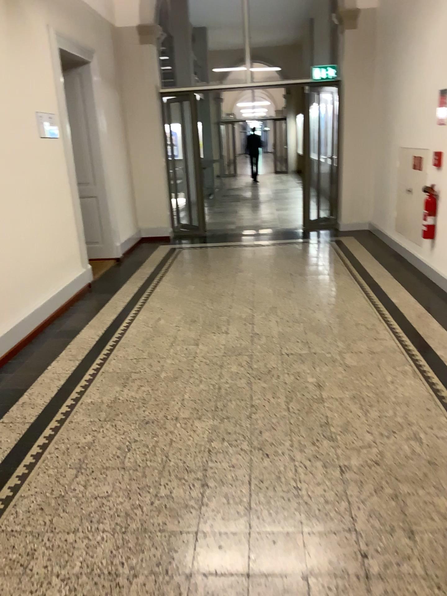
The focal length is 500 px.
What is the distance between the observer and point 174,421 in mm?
2682

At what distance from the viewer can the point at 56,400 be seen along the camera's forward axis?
9.72 ft

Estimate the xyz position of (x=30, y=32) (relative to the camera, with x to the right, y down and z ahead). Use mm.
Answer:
(-1649, -2239, 4230)

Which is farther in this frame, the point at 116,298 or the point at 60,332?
the point at 116,298

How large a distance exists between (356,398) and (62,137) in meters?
3.71

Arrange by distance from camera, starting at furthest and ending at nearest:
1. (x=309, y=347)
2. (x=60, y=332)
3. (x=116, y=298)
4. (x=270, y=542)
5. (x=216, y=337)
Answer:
(x=116, y=298) → (x=60, y=332) → (x=216, y=337) → (x=309, y=347) → (x=270, y=542)

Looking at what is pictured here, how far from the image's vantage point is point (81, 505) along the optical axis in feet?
6.86

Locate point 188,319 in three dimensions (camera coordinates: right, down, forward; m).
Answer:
(-0.30, 0.19, 4.20)

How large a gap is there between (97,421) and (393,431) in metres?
1.55

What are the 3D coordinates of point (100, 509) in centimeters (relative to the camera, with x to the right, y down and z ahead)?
(-51, 88, 206)

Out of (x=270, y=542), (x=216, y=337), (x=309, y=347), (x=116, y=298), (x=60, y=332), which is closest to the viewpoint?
(x=270, y=542)

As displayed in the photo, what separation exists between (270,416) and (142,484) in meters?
0.80

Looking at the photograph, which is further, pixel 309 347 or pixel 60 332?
pixel 60 332

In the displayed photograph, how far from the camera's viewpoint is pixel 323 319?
4.01 m

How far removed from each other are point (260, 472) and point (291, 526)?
0.34 meters

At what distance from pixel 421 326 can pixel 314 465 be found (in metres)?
1.89

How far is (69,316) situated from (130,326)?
68 centimetres

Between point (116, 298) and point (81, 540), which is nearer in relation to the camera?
point (81, 540)

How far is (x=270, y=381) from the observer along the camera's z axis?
10.0 ft

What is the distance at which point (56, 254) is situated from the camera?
4566 millimetres

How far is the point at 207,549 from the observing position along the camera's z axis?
6.01 ft

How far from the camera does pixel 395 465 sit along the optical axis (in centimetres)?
223

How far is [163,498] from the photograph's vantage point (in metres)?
2.10
